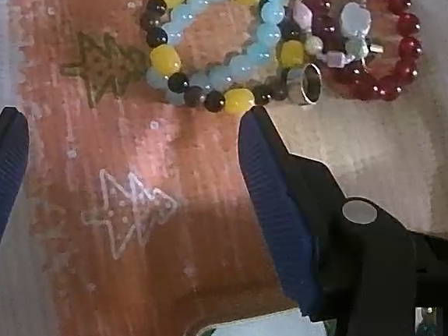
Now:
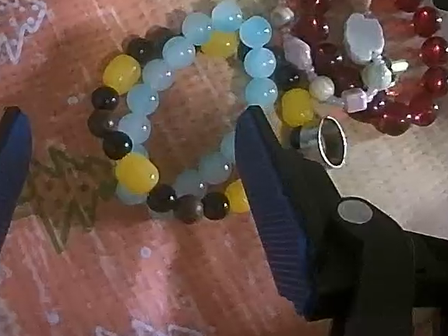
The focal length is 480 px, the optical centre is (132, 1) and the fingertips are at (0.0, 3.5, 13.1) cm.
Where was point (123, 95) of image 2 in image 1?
[169, 9]
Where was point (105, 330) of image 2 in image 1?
[107, 174]
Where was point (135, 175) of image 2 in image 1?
[164, 61]
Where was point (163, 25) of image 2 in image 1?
out of view
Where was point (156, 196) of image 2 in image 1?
[175, 79]
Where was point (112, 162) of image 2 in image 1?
[149, 50]
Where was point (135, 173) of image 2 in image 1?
[165, 59]
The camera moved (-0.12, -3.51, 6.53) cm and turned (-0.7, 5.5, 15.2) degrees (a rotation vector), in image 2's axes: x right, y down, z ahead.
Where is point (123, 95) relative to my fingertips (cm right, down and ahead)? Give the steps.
Same point in image 1: (169, 9)
Lens distortion: small
With the camera's turn undone = (169, 9) rotated by (0.7, -5.5, -15.2) degrees = (123, -1)
Shift in y = -1 - 95 = -96 px
Pixels from centre = -1 - 1 = -2 px
Depth = (focal length × move down - pixels from centre × move ahead) / shift = (480 × (-3.51) - (-2) × 6.53) / (-96) = (-1684.8 - (-13.06)) / (-96) = -1671.74 / (-96) = 17.4 cm
Right of the camera = (x - centre x) × depth / focal length = (123 - 132) × 17.4 / 480 = -0.3 cm
Down from the camera = (y - centre y) × depth / focal length = (95 - 1) × 17.4 / 480 = 3.4 cm
Offset = (right, down, depth) - fingertips = (-0.3, 3.4, 17.4) - (0.0, 3.5, 13.1) = (-0.3, -0.1, 4.3) cm
Between the fingers? no
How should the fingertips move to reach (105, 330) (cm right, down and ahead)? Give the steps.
Same point in image 1: (107, 174)
Lens distortion: too large to triangulate
Estimated depth ≈ 13.5 cm
Right of the camera ≈ -0.9 cm
Down from the camera ≈ 11.2 cm
Offset = (right, down, depth) - fingertips = (-0.9, 11.2, 13.5) - (0.0, 3.5, 13.1) = (-0.9, 7.7, 0.4) cm
Between the fingers? no
